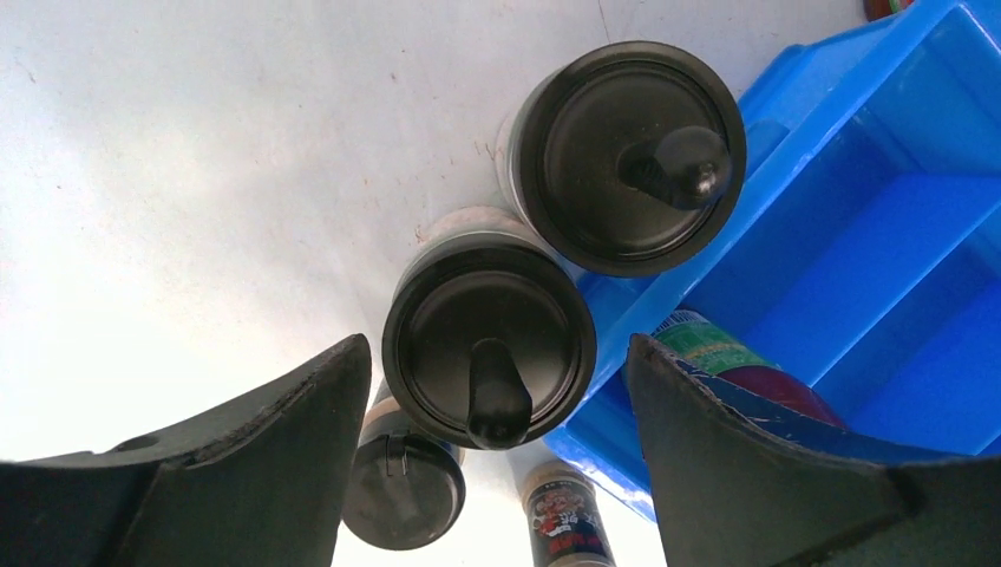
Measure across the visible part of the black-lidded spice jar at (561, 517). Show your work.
True size ~ 3.4 cm
Opposite edges: (528, 524), (597, 511)
Size in the image = sqrt((597 - 528)**2 + (524 - 511)**2) = 70 px
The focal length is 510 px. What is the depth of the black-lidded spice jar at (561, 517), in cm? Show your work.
Depth = focal length * true size / size in the image = 510 * 3.4 / 70 = 24.8 cm
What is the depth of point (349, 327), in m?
0.25
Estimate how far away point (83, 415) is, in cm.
25.5
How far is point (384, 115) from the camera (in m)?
0.23
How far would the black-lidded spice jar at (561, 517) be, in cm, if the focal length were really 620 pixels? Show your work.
Depth = focal length * true size / size in the image = 620 * 3.4 / 70 = 30.1 cm
